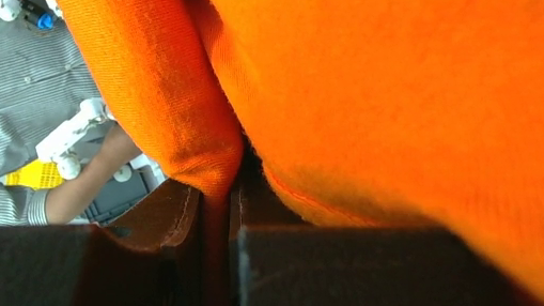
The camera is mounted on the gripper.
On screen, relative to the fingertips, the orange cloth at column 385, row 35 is higher.
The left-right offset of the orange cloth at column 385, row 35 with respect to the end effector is 2.7 cm right.
